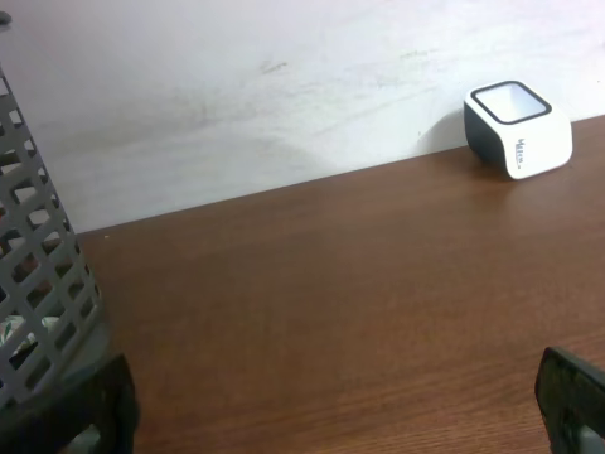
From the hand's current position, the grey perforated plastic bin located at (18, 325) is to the left.
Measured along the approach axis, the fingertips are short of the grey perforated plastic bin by 0.16 m.
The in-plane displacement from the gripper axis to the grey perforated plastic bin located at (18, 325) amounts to 0.23 m left and 0.12 m down.
